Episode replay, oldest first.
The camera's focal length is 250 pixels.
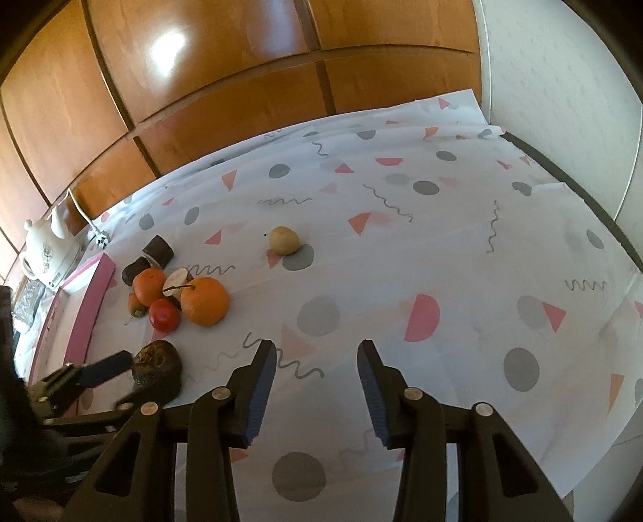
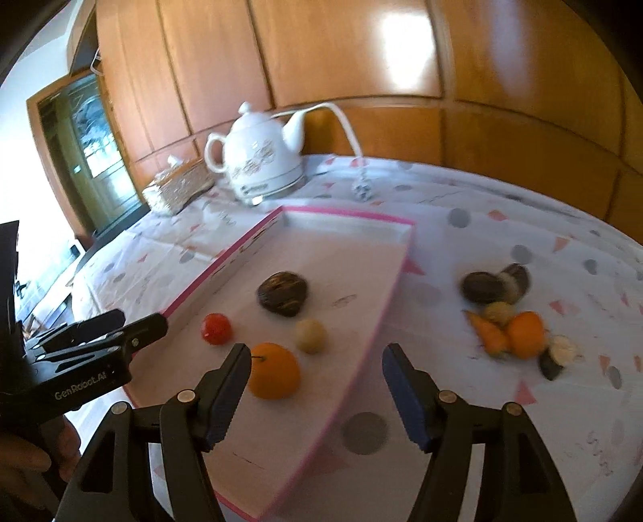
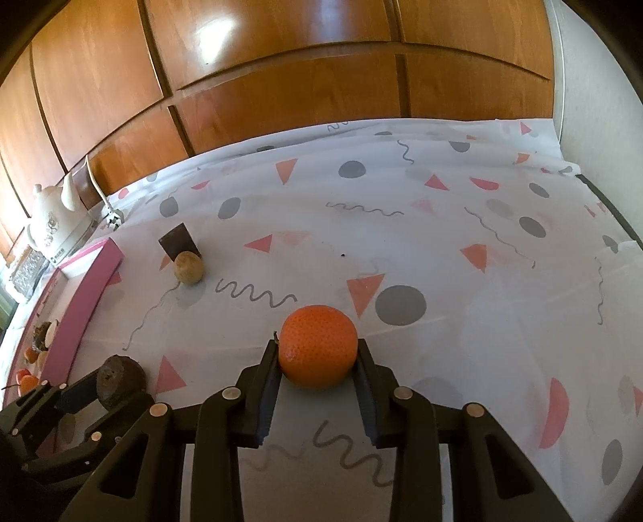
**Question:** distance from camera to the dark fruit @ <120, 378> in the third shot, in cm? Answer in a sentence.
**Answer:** The depth is 10.5 centimetres.

